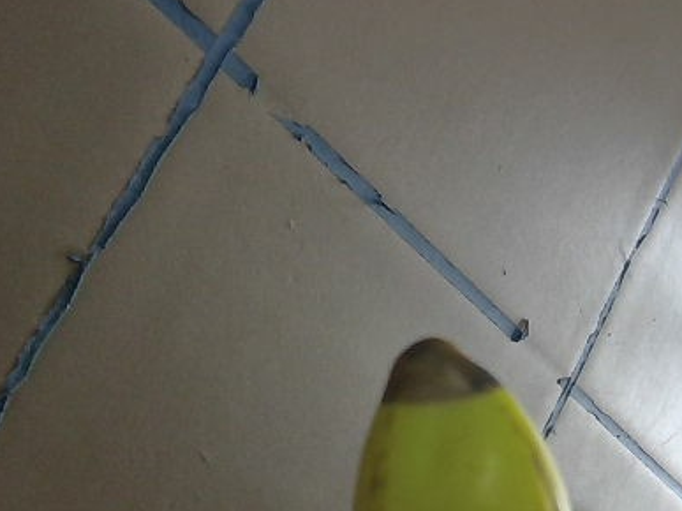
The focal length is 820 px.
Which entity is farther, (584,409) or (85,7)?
(584,409)

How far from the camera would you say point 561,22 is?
1.758 feet

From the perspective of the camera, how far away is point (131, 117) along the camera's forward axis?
0.361 m

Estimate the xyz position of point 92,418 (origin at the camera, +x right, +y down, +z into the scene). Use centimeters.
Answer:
(-11.1, 7.3, 37.4)

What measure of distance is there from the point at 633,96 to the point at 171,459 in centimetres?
42.6

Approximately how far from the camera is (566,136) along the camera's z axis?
565 millimetres

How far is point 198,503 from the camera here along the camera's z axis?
1.378 ft

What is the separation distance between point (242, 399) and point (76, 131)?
0.157m

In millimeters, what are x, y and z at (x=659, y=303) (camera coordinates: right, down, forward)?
(283, 42, 707)

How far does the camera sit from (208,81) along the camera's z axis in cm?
38.2

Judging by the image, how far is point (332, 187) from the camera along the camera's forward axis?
1.440ft

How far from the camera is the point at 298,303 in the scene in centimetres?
43.9

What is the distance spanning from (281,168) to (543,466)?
0.319 meters

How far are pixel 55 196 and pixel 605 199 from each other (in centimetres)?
41.3

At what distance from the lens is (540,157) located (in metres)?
0.549

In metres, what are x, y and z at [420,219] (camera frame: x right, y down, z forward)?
(0.047, -0.021, 0.486)

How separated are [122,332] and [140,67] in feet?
0.377

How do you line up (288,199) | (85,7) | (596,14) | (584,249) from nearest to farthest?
(85,7) < (288,199) < (596,14) < (584,249)

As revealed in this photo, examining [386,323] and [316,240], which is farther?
[386,323]

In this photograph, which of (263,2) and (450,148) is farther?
(450,148)

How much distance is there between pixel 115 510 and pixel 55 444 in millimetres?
48

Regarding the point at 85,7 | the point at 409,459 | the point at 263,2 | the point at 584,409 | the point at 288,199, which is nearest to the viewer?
the point at 409,459

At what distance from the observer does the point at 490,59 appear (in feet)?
1.636
